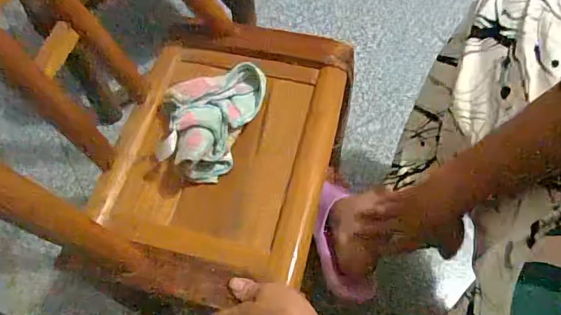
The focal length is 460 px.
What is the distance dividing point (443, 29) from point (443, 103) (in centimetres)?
62.9

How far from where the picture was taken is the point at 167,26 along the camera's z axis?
1.996 ft

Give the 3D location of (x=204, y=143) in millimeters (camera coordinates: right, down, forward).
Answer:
(-82, -15, 501)

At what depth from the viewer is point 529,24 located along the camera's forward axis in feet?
1.506

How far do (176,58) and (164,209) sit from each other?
20.7 cm

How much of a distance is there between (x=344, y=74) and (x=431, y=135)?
13.5cm

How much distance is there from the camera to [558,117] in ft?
1.263

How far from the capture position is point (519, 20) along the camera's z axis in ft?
1.528

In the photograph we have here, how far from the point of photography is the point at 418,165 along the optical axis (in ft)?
1.812

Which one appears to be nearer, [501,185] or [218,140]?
[501,185]

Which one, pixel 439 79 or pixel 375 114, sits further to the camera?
pixel 375 114

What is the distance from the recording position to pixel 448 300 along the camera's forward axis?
74.3 centimetres

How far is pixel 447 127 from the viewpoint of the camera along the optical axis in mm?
519

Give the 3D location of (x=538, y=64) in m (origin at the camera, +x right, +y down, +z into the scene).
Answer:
(0.251, -0.091, 0.449)

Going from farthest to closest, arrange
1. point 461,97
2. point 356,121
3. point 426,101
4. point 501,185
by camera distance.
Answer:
1. point 356,121
2. point 426,101
3. point 461,97
4. point 501,185

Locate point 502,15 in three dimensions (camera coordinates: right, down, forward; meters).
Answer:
(0.232, -0.148, 0.481)

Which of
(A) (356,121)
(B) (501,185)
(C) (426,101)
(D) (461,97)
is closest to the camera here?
(B) (501,185)

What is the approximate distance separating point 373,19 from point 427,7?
0.441 feet

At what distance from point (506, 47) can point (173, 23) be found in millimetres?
400

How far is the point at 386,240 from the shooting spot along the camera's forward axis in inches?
22.98

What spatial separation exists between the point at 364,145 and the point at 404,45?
0.303 m

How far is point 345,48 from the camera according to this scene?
60.1 centimetres
